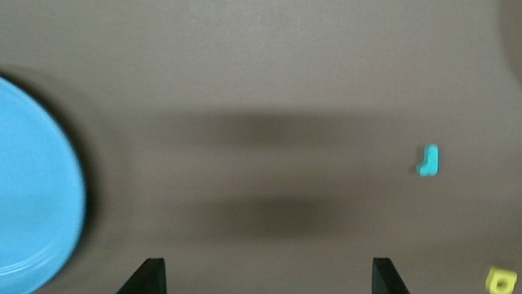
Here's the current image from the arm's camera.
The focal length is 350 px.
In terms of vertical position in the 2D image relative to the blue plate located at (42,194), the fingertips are further down.
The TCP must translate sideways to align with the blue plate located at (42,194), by 19.0 centimeters left.
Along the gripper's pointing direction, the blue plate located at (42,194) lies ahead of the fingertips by 11.5 centimeters.
